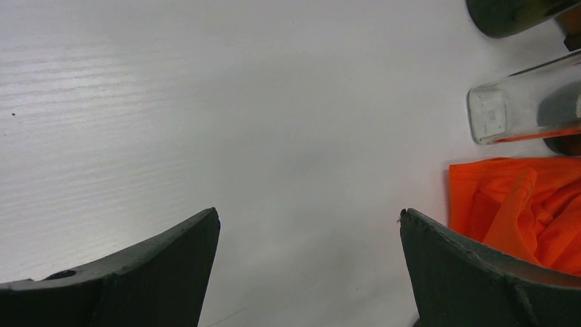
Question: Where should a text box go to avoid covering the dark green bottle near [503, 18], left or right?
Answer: left

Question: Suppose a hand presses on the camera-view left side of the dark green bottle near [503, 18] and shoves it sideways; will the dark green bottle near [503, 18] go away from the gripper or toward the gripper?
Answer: away from the gripper

